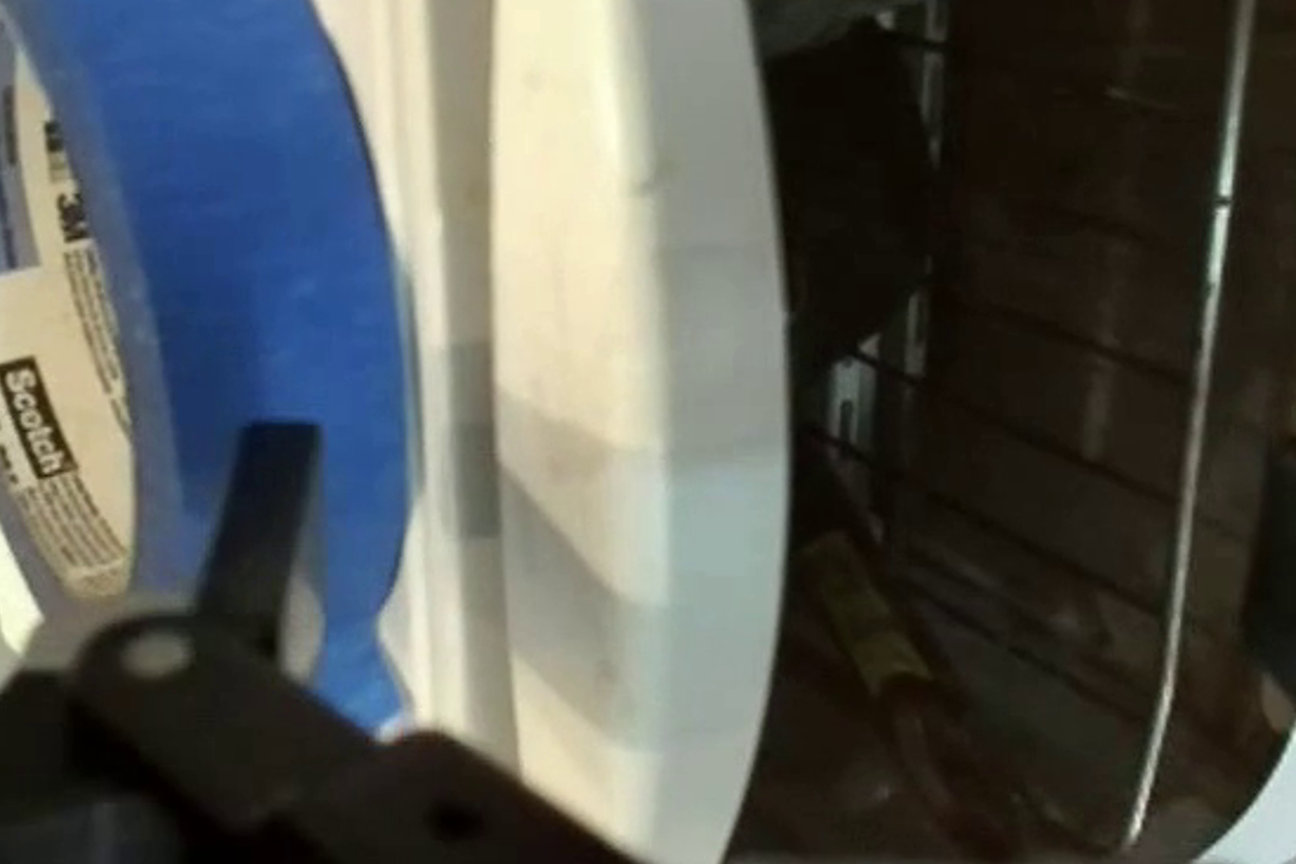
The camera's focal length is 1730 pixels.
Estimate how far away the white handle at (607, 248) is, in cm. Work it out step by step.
Real span ~ 2.7 cm
Opposite edges: (486, 246), (779, 253)
Span in the image = sqrt((779 - 486)**2 + (253 - 246)**2) = 293 px
Distance = focal length * real span / span in the image = 1730 * 2.7 / 293 = 15.9 cm
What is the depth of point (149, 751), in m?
0.10
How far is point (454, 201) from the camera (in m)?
0.17
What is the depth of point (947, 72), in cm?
32.7
